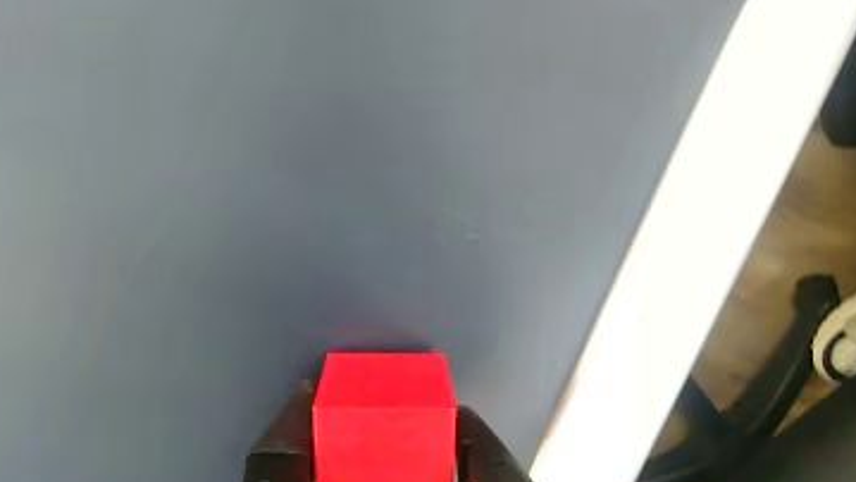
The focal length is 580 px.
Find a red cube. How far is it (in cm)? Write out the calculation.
Pixel: (387, 413)
Edges: (315, 442), (454, 442)
Size in the image = 454 - 315 = 139 px
Physical size ~ 3.0 cm
Depth = focal length * physical size / size in the image = 580 * 3.0 / 139 = 12.5 cm
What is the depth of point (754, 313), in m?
0.77
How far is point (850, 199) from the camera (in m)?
0.76
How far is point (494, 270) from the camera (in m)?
0.16
